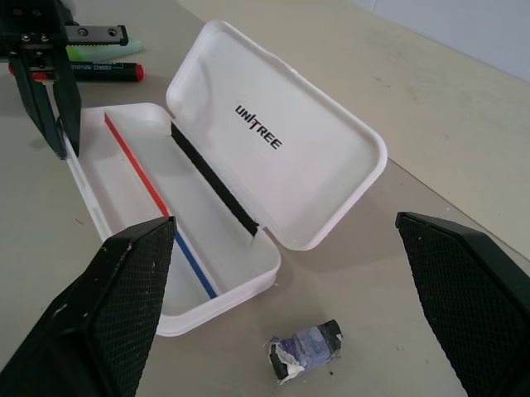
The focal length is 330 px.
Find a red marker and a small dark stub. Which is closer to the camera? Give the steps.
Red marker: at (98, 73), depth ≈ 33.9 cm
Small dark stub: at (305, 346), depth ≈ 17.7 cm
Depths: 17.7 < 33.9
Closer to the camera: small dark stub
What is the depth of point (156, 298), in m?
0.084
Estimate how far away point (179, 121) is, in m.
0.284
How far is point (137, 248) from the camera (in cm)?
7.2
